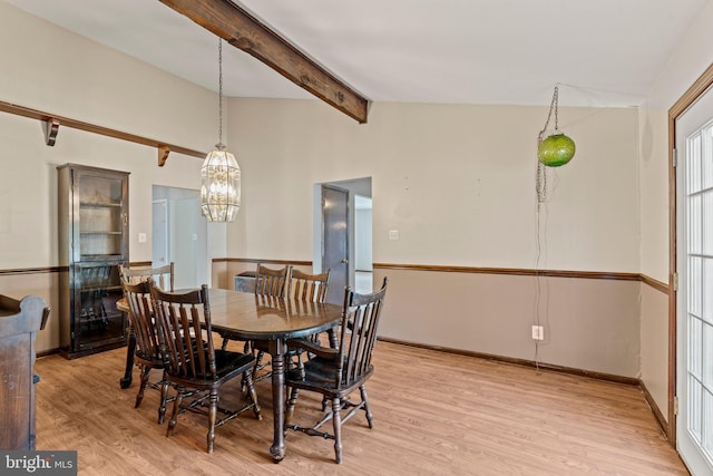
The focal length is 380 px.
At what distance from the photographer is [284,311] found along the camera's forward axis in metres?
2.48

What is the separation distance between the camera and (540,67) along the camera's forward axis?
2520 millimetres

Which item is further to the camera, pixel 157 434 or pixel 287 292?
pixel 287 292

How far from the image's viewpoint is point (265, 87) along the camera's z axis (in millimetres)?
4648

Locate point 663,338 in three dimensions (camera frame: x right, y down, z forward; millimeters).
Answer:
(1970, 644, 2414)

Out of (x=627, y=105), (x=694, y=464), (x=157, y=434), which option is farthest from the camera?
(x=627, y=105)

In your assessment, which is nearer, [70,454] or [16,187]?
[70,454]

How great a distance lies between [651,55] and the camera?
7.05 ft

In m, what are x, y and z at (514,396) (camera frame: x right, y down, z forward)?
(1.19, 1.19, 2.83)

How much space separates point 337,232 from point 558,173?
9.74ft

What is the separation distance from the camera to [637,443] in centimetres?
221

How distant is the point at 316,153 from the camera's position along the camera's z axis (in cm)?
488

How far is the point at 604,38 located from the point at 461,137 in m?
1.77

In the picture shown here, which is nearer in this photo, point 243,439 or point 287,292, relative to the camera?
point 243,439

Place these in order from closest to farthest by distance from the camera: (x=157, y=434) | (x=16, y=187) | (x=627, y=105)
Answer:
(x=157, y=434)
(x=627, y=105)
(x=16, y=187)

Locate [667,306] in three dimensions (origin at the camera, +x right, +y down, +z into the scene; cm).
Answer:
(189, 41, 228)

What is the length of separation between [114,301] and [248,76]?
115 inches

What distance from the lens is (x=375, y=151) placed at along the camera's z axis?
435cm

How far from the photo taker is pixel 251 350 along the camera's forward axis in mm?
3367

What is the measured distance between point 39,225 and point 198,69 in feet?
7.76

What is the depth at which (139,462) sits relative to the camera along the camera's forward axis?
79.0 inches

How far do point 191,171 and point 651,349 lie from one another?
5328 millimetres

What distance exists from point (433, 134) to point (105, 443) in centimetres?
365
